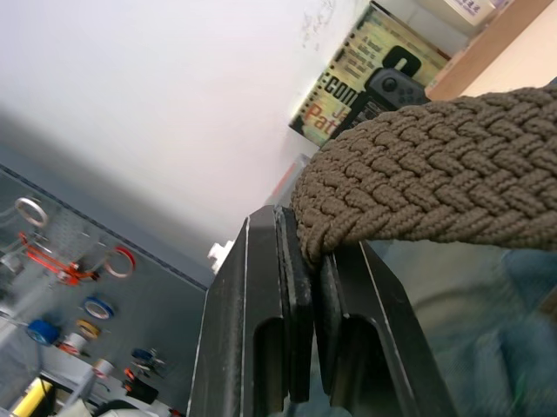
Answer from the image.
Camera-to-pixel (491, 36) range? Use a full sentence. From where the picture was taken, pixel (491, 36) is about 42.3 cm away.
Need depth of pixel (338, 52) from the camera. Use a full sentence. From the lens, pixel (338, 52) is about 58.5 cm away.
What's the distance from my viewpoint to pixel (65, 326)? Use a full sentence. Along the camera's viewing axis, pixel (65, 326) is 103.9 cm out.
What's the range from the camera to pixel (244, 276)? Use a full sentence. The distance between the lens and pixel (244, 276) is 6.3 cm.
